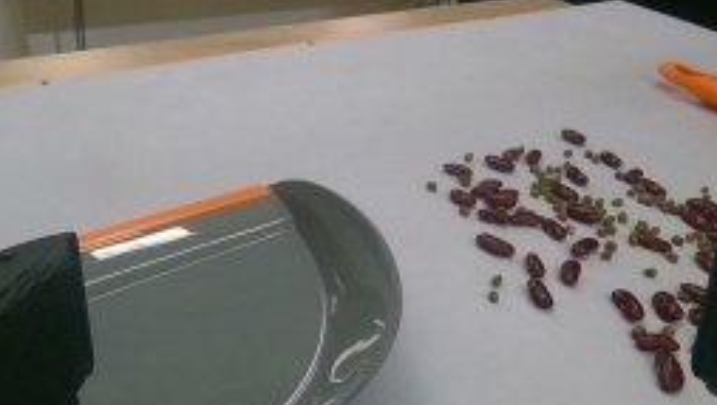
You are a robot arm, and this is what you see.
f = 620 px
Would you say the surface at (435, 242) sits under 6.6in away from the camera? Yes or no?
no
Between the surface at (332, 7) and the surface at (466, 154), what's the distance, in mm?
roughly 1515mm
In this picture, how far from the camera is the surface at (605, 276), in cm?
Roughly 27.1cm from the viewpoint.
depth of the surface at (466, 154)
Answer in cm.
Close to 35.0cm.
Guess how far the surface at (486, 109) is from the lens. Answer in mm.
Close to 414mm.
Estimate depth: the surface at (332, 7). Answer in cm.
Somewhere near 176.6cm.
